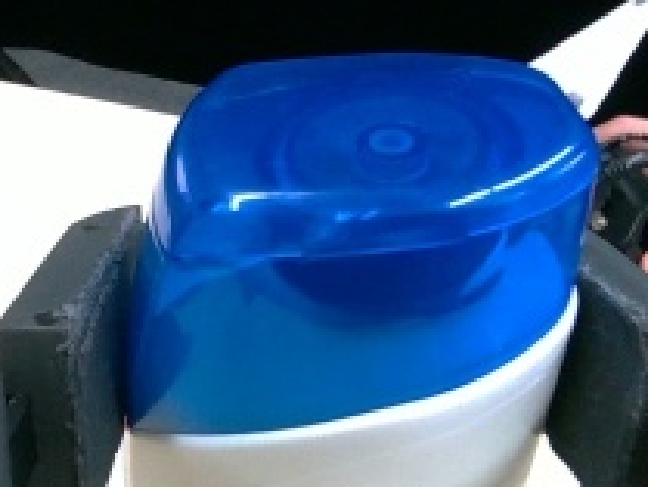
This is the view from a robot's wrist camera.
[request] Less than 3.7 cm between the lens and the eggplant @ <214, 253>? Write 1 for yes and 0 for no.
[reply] I can't see the eggplant here.
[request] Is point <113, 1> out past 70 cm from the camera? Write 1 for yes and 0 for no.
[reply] 1
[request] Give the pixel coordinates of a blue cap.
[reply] <367, 212>
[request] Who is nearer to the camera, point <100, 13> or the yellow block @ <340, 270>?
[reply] This image doesn't seem to have a yellow block in it.
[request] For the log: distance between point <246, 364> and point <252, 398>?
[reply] The real-world distance between point <246, 364> and point <252, 398> is approximately 0.4 cm.
